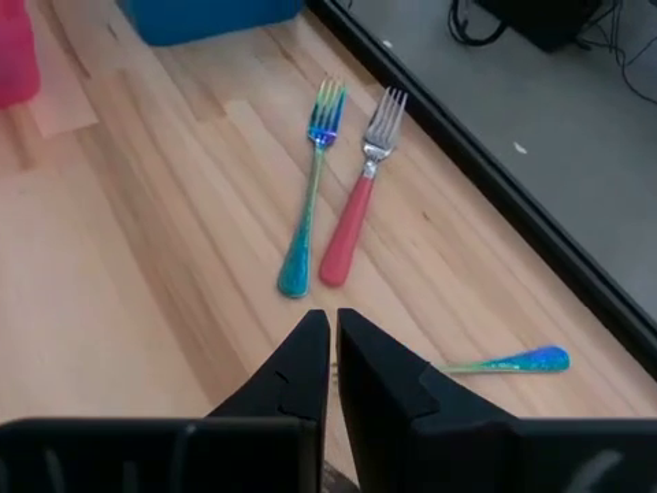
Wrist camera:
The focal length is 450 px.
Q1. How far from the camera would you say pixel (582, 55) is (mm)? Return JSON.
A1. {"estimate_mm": 2226}

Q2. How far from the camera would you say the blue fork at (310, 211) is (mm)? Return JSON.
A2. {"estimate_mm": 329}

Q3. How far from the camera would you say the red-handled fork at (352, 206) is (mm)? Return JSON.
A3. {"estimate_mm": 338}

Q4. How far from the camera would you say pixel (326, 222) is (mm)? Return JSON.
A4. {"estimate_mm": 331}

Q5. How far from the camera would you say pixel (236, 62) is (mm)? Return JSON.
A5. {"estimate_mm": 399}

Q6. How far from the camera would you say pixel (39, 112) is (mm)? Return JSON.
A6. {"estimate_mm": 318}

